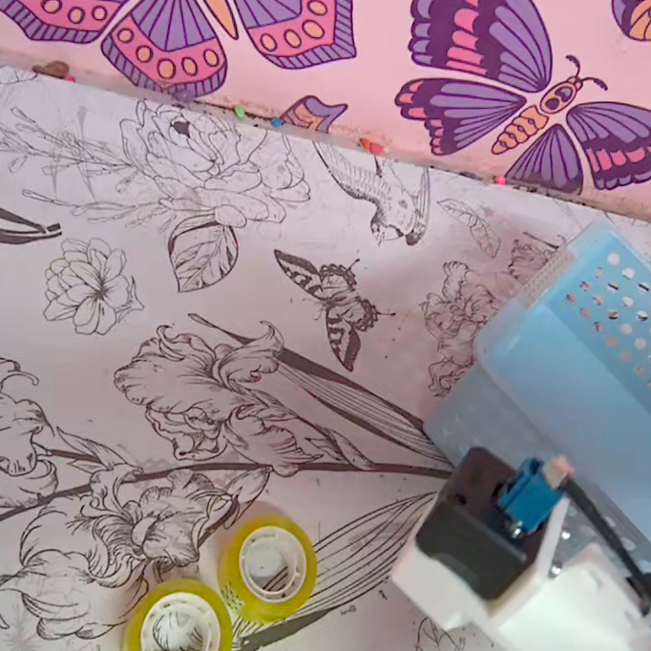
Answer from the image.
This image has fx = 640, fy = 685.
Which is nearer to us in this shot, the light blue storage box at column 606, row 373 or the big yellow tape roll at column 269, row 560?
That would be the big yellow tape roll.
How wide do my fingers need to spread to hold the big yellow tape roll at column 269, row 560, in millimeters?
48 mm, roughly.
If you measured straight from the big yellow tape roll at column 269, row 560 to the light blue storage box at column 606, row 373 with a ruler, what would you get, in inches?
It comes to 11.9 in.
